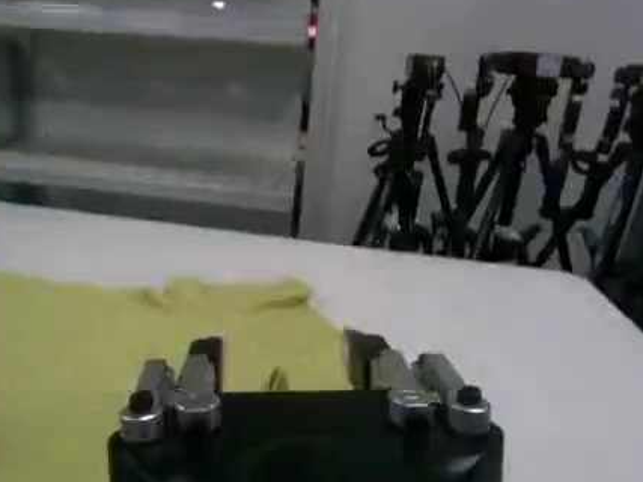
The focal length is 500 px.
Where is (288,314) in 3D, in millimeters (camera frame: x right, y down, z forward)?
(-34, 72, 492)

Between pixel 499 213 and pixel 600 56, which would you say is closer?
pixel 499 213

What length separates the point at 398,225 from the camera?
3.849 ft

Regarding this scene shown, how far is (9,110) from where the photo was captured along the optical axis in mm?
1437

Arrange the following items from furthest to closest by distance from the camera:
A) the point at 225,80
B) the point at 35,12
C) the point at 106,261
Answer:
the point at 225,80
the point at 35,12
the point at 106,261

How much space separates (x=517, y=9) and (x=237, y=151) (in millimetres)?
914

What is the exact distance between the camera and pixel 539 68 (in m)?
1.17

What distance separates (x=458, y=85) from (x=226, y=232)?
1.13 metres

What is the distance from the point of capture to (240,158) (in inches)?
56.53

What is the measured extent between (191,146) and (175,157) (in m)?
0.11

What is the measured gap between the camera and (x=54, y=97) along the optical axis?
1.47m

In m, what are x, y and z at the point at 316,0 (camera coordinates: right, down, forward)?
(-0.010, -0.438, 0.912)

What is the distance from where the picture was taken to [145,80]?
1.44 m

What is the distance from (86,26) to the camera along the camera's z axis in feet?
3.48

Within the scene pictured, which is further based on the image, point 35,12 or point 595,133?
point 595,133

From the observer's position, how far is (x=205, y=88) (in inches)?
56.60

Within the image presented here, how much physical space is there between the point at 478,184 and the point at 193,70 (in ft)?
2.80
